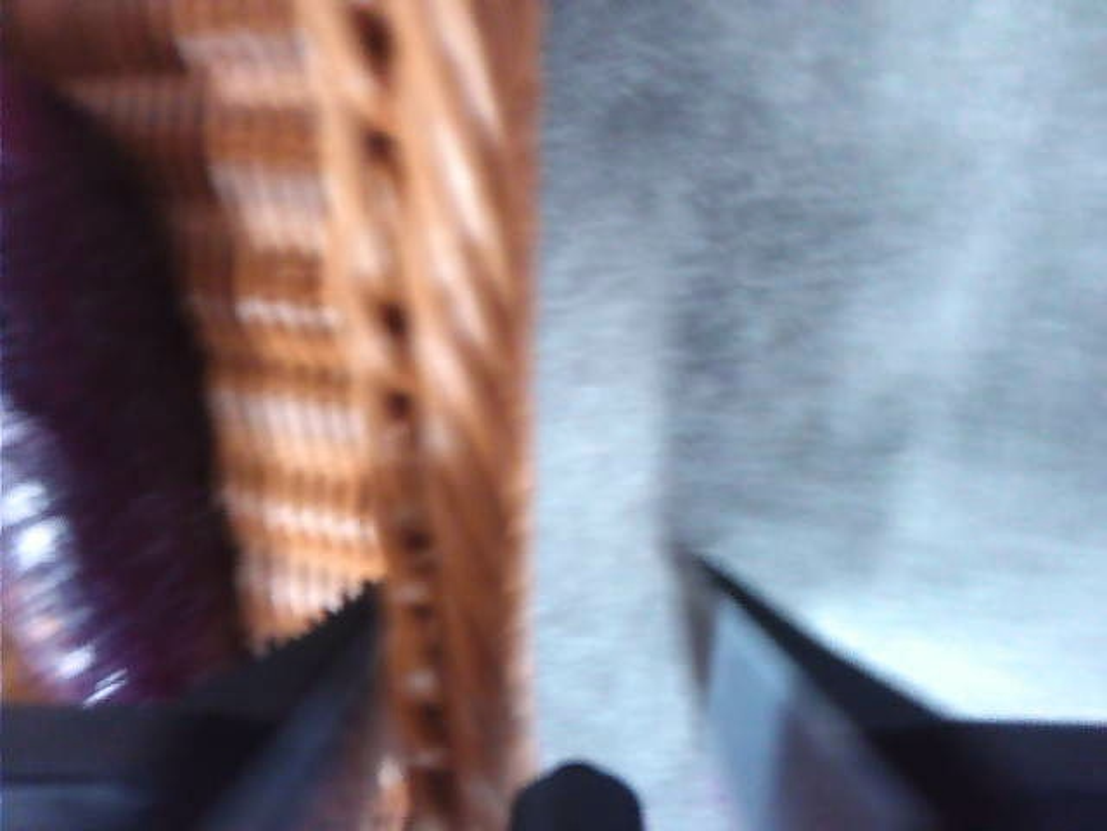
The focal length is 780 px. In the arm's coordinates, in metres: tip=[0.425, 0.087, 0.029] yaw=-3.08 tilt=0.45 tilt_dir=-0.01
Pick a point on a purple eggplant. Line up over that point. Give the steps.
Purple eggplant: pixel (121, 613)
Going straight down, the gripper lands at: (609, 517)
Gap right in the image ≈ -0.073 m
Gap up in the image ≈ -0.013 m
Image right, in the arm's axes = (cos(yaw), sin(yaw)) = (cos(-3.08), sin(-3.08)) = (-0.998, -0.062)
Image up, in the arm's axes = (-sin(yaw), cos(yaw)) = (0.062, -0.998)
Move = gap right * image right + gap up * image up = -0.073 * (-0.998, -0.062) + (-0.013) * (0.062, -0.998) = (0.072, 0.017) m
Target = tip + move = (0.425, 0.087) + (0.072, 0.017) = (0.497, 0.104) m
Distance to move = sqrt(0.072^2 + 0.017^2) = 0.074 m
Already lined up (within 0.02 m)? 0.074 >= 0.02, so no
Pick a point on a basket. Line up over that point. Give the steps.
Basket: pixel (332, 151)
Going straight down, the gripper lands at: (609, 517)
Gap right in the image ≈ -0.021 m
Gap up in the image ≈ 0.067 m
Image right, in the arm's axes = (cos(yaw), sin(yaw)) = (cos(-3.08), sin(-3.08)) = (-0.998, -0.062)
Image up, in the arm's axes = (-sin(yaw), cos(yaw)) = (0.062, -0.998)
Move = gap right * image right + gap up * image up = -0.021 * (-0.998, -0.062) + 0.067 * (0.062, -0.998) = (0.025, -0.066) m
Target = tip + move = (0.425, 0.087) + (0.025, -0.066) = (0.450, 0.021) m
Distance to move = sqrt(0.025^2 + (-0.066)^2) = 0.071 m
Already lined up (within 0.02 m)? 0.071 >= 0.02, so no
